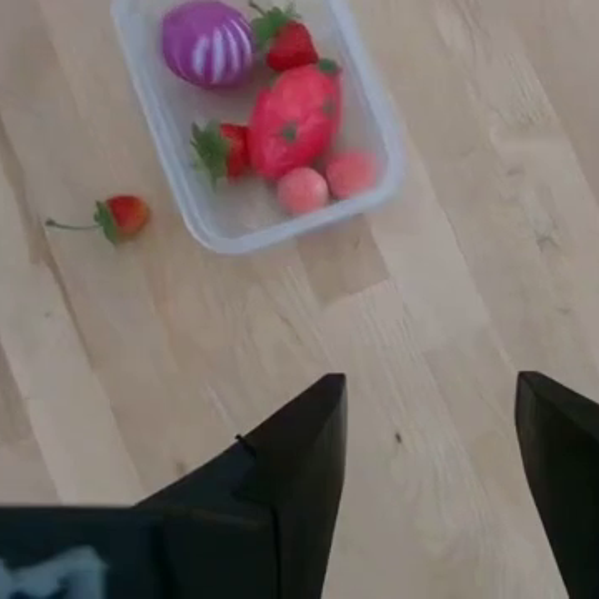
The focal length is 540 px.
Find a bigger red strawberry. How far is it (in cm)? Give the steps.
Location: (293, 115)
Edge pixels: (252, 162), (335, 79)
Size in pixels = √((335 - 252)² + (162 - 79)²) = 117 px
Real size ≈ 6.6 cm
Distance = focal length × real size / size in pixels = 540 × 6.6 / 117 = 30.5 cm
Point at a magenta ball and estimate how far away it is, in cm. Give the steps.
Location: (205, 40)
Edge pixels: (160, 44), (253, 44)
Size in pixels = 253 - 160 = 93 px
Real size ≈ 5.1 cm
Distance = focal length × real size / size in pixels = 540 × 5.1 / 93 = 29.6 cm
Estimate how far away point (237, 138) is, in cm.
30.6
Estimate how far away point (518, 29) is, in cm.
35.3
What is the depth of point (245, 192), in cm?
33.5
